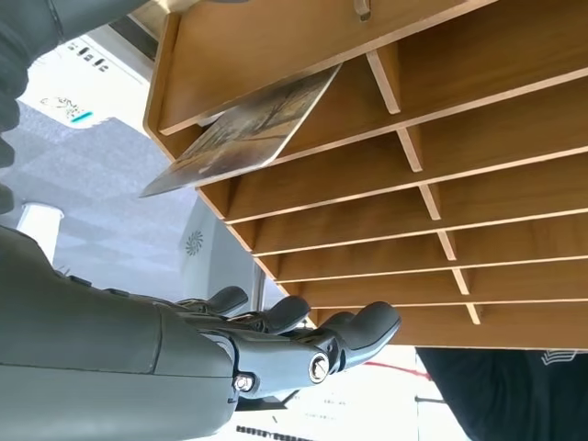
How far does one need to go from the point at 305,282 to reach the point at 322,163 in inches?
3.53

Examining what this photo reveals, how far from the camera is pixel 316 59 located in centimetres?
12.5

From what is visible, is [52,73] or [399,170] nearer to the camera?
[399,170]

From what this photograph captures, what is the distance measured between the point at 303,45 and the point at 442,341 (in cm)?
16.4

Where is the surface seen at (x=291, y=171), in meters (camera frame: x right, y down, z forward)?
(-0.001, -0.022, 0.182)

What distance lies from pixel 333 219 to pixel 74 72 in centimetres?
14.6

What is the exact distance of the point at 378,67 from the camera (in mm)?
121

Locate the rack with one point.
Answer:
(484, 175)

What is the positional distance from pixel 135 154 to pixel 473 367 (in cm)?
188.1

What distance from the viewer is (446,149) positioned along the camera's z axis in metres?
0.143

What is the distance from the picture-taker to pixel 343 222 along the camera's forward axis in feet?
0.606

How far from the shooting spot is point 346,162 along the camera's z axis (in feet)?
0.545

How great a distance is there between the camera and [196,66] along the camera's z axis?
166mm

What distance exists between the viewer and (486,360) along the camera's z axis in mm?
674

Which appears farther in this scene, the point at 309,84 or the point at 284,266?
the point at 284,266

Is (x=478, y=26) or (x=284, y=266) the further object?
(x=284, y=266)

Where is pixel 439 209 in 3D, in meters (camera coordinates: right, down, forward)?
(0.057, -0.004, 0.158)

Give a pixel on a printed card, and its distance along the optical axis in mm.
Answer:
(242,134), 127 mm

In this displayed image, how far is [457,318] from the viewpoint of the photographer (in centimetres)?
20.8
